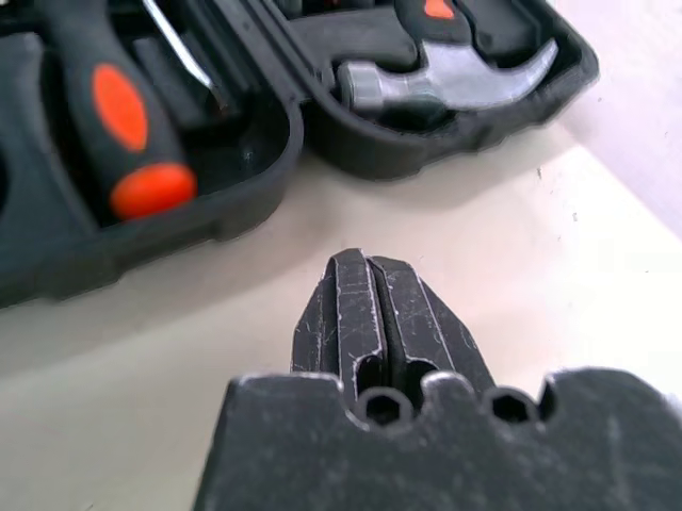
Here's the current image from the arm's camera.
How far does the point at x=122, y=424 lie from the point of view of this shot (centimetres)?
10.5
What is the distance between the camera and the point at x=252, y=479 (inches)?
1.7
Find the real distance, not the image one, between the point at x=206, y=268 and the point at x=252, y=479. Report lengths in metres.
0.097
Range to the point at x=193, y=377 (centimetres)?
11.5
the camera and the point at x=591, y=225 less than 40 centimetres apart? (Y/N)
Y
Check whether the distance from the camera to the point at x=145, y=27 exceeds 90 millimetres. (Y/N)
Y
